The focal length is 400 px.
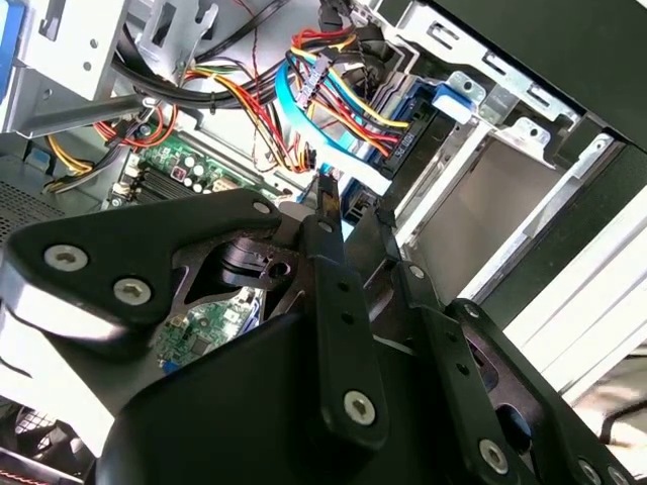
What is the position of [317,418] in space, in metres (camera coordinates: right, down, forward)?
(-0.001, 0.027, 0.061)

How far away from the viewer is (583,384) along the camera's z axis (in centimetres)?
41.0

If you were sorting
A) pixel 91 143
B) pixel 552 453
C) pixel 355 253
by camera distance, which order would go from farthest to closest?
1. pixel 91 143
2. pixel 355 253
3. pixel 552 453

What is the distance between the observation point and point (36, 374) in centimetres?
6.9

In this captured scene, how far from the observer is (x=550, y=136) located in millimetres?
174

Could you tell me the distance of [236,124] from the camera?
337 millimetres

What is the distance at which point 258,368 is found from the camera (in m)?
0.071

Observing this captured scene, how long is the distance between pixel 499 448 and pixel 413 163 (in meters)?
0.142

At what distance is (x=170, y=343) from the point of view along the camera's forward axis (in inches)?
16.55

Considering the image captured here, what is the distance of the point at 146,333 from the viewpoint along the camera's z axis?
66 millimetres

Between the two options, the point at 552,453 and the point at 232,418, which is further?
the point at 552,453

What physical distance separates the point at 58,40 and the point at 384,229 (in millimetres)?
158

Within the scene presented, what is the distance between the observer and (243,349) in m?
0.073

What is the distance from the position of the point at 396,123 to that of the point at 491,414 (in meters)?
0.131

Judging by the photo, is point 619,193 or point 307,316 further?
point 619,193

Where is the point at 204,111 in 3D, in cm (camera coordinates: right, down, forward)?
(-9.8, -10.8, 33.3)

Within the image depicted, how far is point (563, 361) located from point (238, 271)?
431mm

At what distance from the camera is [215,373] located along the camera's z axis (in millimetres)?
66

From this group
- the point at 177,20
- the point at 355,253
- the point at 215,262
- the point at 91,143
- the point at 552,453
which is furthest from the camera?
the point at 91,143

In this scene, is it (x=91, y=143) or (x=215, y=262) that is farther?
(x=91, y=143)

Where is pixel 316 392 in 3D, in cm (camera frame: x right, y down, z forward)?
(-0.1, 2.5, 6.5)

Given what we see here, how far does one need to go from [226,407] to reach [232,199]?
0.060 m

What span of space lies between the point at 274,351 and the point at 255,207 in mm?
47
